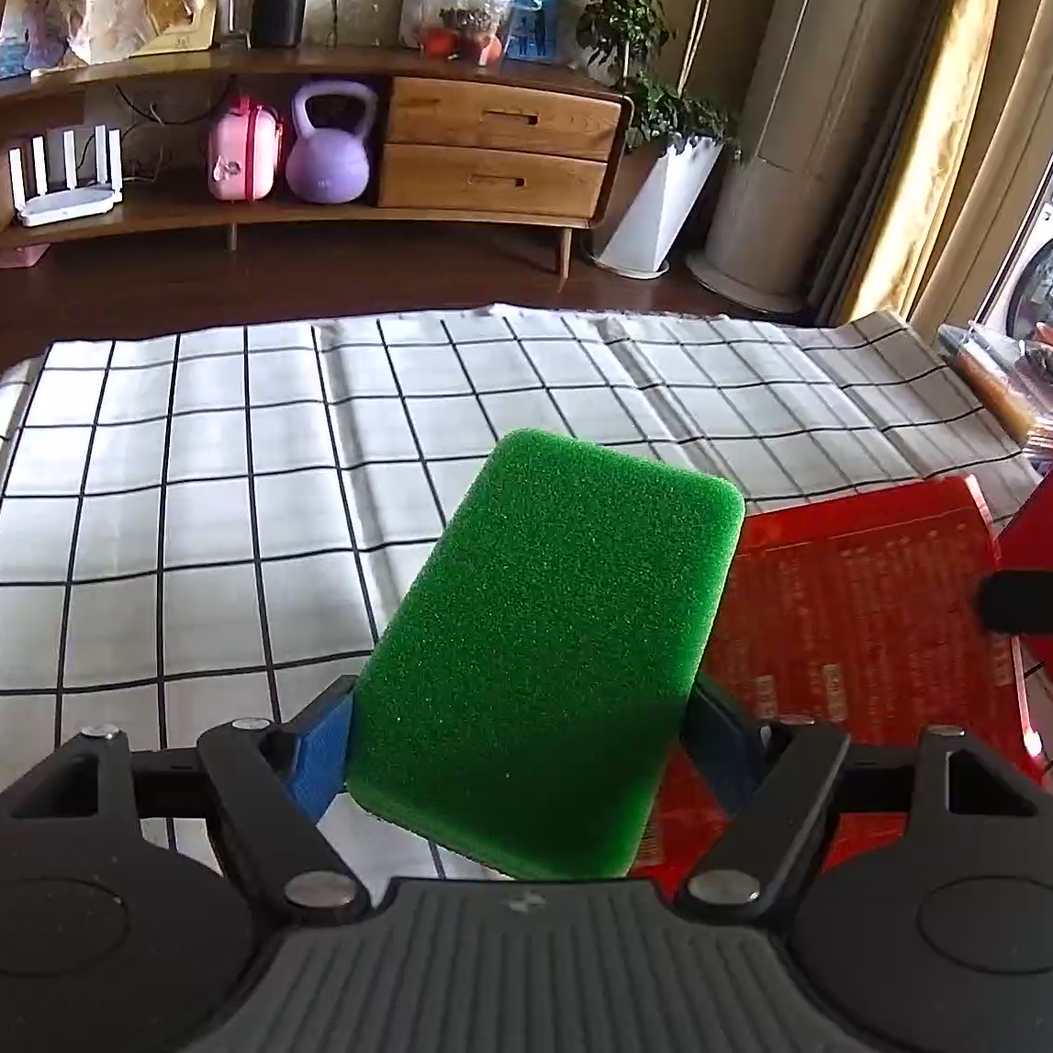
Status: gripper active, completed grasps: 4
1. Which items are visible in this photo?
The photo shows a green sponge held in a gripper, a checked cloth, a red packet, a sideboard, a router, a kettlebell, a potted plant and a curtain.
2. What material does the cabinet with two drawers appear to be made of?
Wood
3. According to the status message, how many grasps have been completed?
4 grasps
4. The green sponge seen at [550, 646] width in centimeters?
6 cm
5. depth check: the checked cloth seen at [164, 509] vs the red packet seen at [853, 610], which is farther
the checked cloth
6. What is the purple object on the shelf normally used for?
Strength training and exercise
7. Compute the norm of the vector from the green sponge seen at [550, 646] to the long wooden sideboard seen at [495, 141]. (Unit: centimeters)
142 cm
